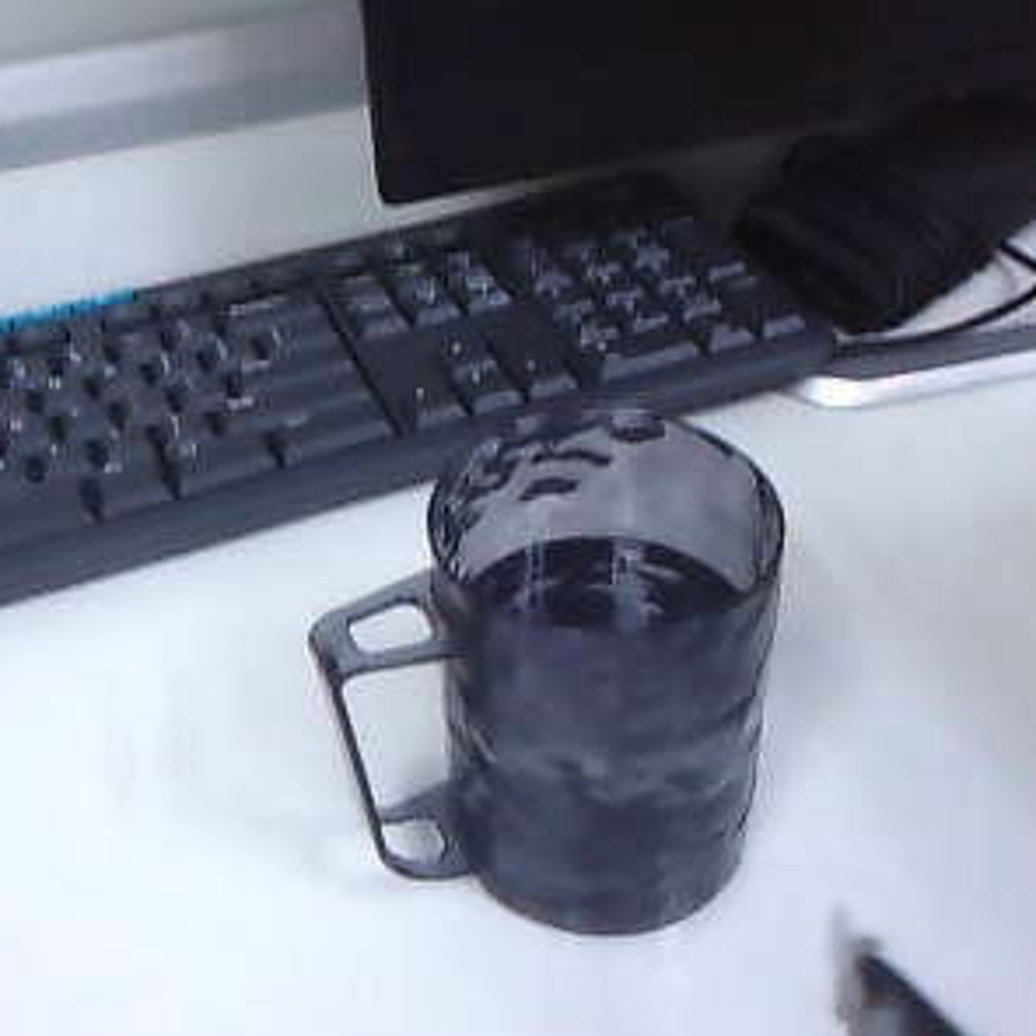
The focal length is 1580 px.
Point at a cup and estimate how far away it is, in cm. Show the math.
Pixel: (593, 600)
Edge pixels: (508, 904), (568, 414)
Apparent size = sqrt((568 - 508)^2 + (904 - 414)^2) = 494 px
True size ≈ 11.5 cm
Depth = focal length * true size / apparent size = 1580 * 11.5 / 494 = 36.8 cm
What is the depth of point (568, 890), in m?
0.361
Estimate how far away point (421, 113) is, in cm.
48.8
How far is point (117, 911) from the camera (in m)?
0.385
